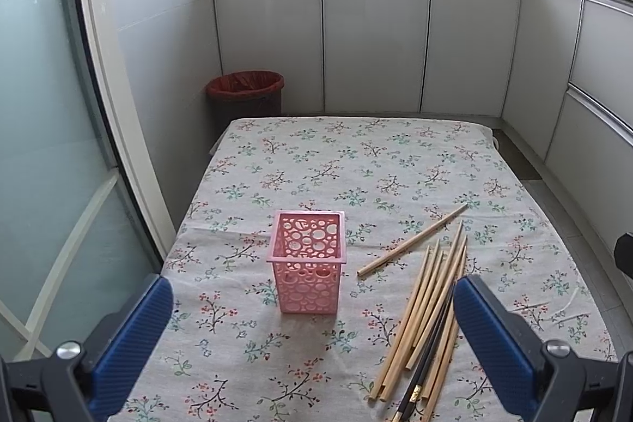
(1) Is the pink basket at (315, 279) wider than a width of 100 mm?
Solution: No.
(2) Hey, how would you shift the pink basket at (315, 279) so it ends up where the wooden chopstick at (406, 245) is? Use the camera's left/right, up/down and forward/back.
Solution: Right: 128 mm / up: 12 mm / forward: 118 mm.
